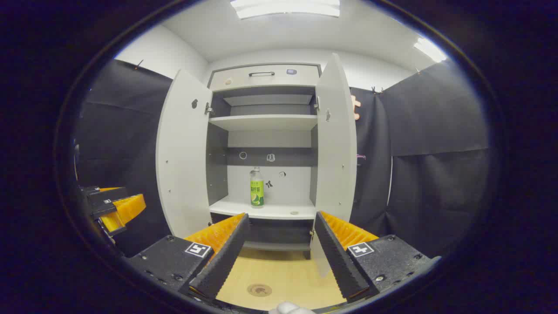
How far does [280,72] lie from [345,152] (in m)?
0.500

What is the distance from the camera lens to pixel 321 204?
457 mm

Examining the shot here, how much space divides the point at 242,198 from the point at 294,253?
45.9cm

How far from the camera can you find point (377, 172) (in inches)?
37.61

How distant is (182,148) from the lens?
371 millimetres

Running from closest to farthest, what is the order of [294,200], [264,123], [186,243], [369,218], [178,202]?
[186,243]
[178,202]
[264,123]
[294,200]
[369,218]

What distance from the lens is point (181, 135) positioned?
0.355m

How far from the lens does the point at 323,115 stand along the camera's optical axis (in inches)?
17.68

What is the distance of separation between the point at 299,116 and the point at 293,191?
467 mm

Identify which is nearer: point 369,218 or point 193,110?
point 193,110

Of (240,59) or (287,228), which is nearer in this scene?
(287,228)

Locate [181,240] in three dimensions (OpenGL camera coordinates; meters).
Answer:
(-0.072, -0.066, -0.066)

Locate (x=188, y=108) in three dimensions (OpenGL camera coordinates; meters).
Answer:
(-0.307, 0.196, -0.366)

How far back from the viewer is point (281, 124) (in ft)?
2.082

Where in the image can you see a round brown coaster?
(259, 290)

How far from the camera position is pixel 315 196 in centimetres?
60.9

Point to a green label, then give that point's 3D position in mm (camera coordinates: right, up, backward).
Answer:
(256, 187), at (-99, -137, -598)

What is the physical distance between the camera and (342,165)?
0.308 meters

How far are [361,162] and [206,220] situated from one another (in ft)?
3.679
